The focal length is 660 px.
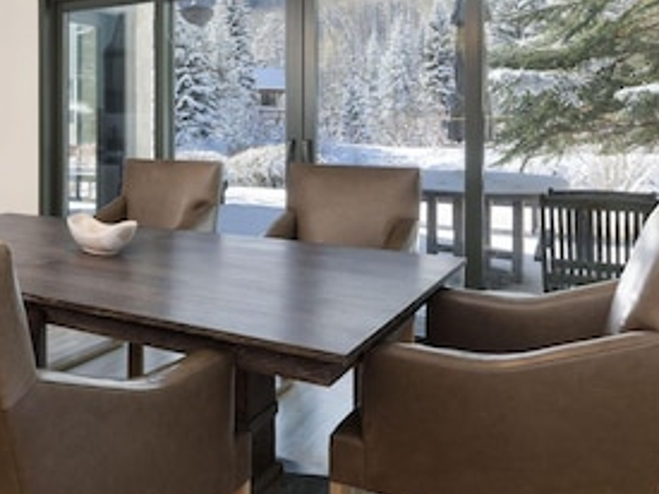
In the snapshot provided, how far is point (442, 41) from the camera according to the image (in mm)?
3297

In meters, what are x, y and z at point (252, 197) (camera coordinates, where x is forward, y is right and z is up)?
(3.86, -0.47, 0.30)

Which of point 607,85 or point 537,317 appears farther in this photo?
point 607,85

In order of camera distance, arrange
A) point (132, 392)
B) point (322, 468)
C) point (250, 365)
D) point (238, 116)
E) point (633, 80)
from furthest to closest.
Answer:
point (238, 116)
point (633, 80)
point (322, 468)
point (250, 365)
point (132, 392)

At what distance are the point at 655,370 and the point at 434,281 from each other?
616 millimetres

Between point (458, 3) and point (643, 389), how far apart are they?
2397 mm

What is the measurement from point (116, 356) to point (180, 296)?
1.86 meters

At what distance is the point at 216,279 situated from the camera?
68.0 inches

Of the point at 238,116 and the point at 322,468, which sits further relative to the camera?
the point at 238,116

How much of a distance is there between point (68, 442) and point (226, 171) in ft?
9.94

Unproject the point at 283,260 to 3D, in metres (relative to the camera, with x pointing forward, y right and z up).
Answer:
(2.02, -0.15, -0.03)

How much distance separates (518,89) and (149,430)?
2.52 meters

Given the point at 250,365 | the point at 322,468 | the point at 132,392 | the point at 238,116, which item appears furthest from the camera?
the point at 238,116

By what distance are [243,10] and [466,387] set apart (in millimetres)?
2937

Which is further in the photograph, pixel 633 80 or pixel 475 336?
pixel 633 80

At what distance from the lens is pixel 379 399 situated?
1.43m

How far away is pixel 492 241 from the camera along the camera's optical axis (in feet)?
10.8

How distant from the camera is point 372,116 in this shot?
3478mm

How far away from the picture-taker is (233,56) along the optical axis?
12.3ft

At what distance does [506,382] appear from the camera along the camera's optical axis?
1.35m

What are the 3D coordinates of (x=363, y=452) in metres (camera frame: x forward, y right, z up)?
(1.47, 0.05, -0.41)

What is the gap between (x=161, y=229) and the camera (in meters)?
2.72

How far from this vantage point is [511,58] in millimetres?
3123
